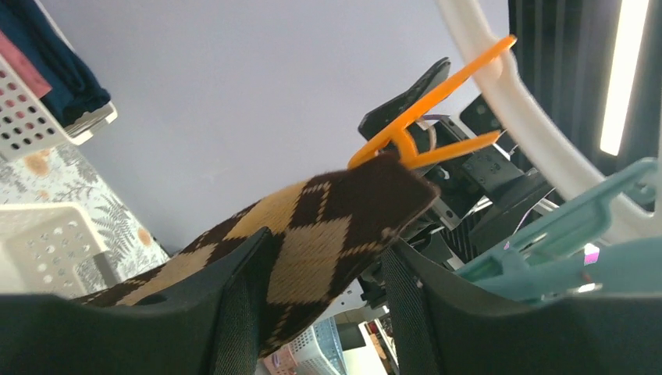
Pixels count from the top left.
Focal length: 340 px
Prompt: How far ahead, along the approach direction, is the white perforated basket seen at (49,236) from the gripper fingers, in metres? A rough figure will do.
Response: 0.12

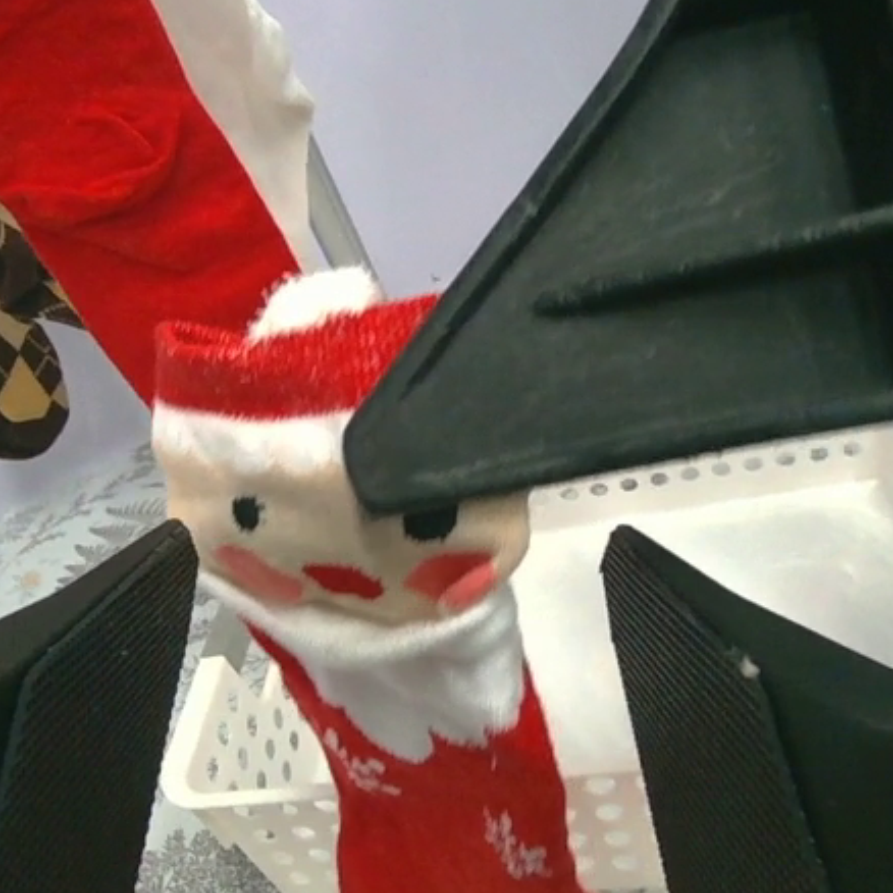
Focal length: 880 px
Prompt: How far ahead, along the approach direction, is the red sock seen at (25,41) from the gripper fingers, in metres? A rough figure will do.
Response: 0.18

